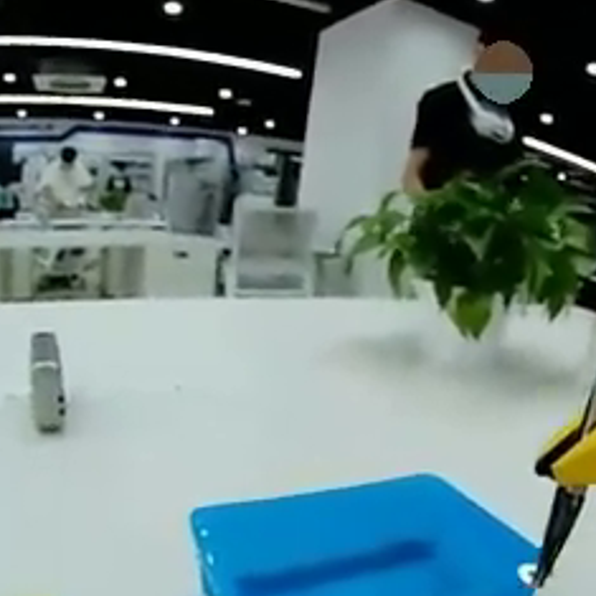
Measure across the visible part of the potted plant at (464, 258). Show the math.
True size ≈ 33.3 cm
Edge pixels: (389, 277), (589, 227)
Size in pixels = sqrt((589 - 389)^2 + (277 - 227)^2) = 206 px
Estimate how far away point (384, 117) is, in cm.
303.6
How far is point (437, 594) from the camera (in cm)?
30.1
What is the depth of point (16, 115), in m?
4.437
